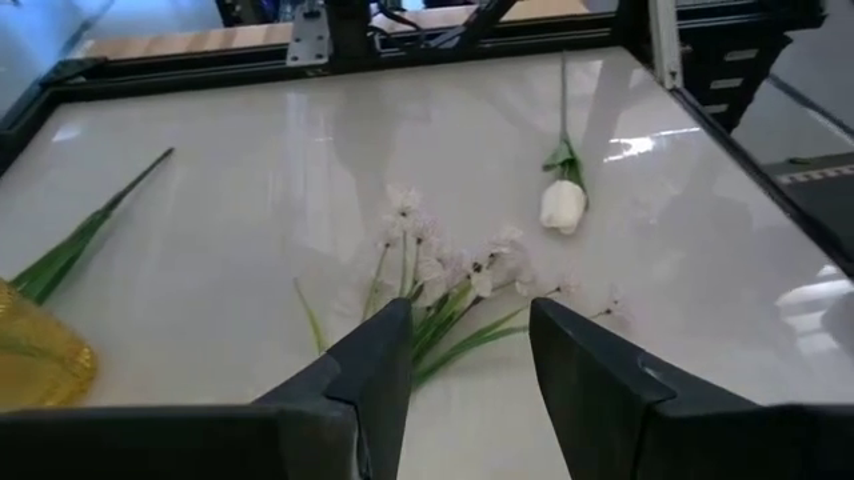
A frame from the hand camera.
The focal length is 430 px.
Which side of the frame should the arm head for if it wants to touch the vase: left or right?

Left

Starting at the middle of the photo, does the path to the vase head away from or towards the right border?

Away from

